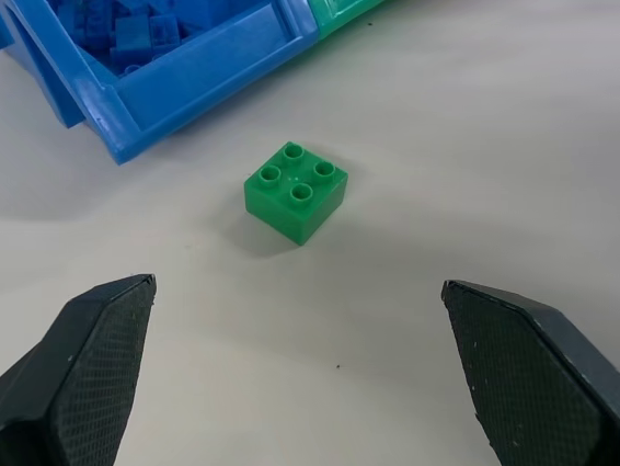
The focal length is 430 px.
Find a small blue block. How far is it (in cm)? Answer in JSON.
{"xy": [131, 33], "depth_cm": 23.3}
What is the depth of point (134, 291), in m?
0.088
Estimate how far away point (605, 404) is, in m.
0.057
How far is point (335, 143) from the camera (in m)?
0.213
